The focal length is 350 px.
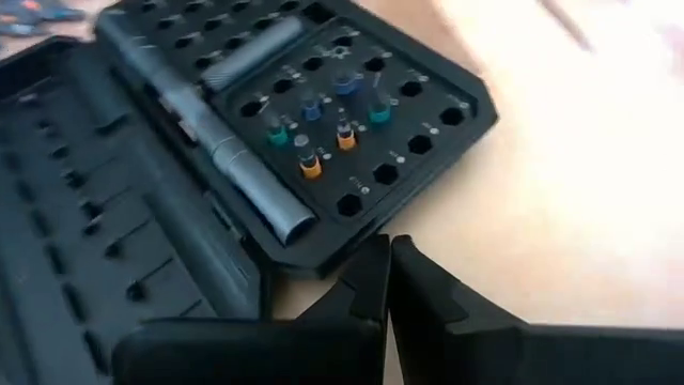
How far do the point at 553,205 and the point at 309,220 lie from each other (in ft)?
0.269

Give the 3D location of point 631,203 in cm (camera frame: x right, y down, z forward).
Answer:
(9.5, 0.3, 11.4)

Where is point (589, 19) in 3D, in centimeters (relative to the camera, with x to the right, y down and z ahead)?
(11.1, -8.0, 15.6)

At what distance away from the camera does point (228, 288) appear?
0.109 meters

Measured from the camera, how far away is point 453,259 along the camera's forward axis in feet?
0.363

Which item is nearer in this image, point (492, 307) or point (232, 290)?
point (492, 307)

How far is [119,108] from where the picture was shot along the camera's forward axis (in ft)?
0.469

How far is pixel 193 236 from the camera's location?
117 mm

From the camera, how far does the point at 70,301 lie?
0.372 feet

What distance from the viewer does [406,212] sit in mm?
120

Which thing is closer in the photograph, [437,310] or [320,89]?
[437,310]

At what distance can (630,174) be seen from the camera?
11.9 cm

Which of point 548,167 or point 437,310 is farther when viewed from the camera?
point 548,167

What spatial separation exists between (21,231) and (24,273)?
0.64 inches

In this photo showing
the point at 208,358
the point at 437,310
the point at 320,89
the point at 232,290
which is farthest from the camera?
the point at 320,89

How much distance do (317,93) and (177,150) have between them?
0.057 meters

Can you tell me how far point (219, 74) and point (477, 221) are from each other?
0.110m

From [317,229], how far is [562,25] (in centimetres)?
14.6

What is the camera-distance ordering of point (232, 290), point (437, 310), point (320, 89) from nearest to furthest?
point (437, 310), point (232, 290), point (320, 89)

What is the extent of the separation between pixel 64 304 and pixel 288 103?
0.102 meters

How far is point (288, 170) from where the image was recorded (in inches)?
4.67

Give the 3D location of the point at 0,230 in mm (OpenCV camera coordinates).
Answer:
(-125, 13, 124)

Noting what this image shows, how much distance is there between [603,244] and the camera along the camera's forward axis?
10.9 centimetres
